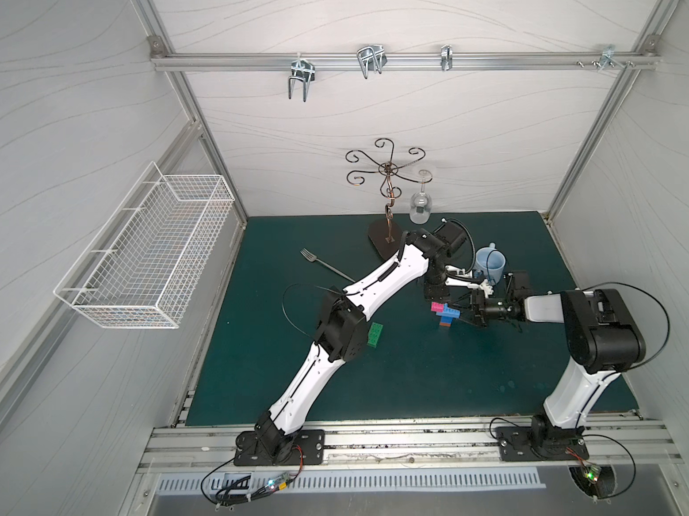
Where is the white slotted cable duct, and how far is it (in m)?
(223, 482), 0.717 m
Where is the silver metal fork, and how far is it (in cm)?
(308, 255), 113.3 cm
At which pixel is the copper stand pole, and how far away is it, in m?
(388, 171), 0.916 m
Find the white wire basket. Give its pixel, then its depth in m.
(145, 263), 0.699 m
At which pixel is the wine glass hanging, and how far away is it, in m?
(421, 206), 1.001 m
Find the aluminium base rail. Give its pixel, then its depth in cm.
(615, 439), 68.1 cm
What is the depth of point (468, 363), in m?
0.897
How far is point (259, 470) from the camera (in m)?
0.723
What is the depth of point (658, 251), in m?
0.797
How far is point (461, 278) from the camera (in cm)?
77.2
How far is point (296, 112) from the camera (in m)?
0.939
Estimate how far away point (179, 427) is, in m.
0.800
